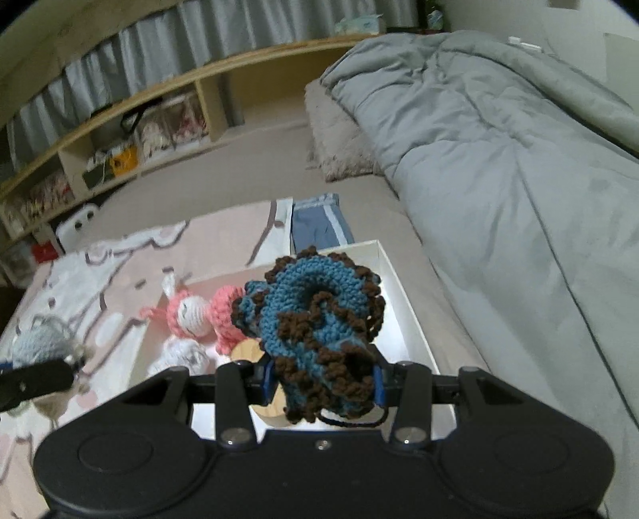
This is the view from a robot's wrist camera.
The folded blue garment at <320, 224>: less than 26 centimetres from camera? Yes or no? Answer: no
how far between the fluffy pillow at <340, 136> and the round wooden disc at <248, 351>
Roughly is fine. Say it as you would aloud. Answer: fifty-two centimetres
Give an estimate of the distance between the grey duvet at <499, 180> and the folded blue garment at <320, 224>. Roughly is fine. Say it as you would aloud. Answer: twenty-six centimetres
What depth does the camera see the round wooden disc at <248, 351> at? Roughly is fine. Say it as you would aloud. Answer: twenty-six centimetres
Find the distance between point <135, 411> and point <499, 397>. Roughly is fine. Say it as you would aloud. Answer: ten centimetres
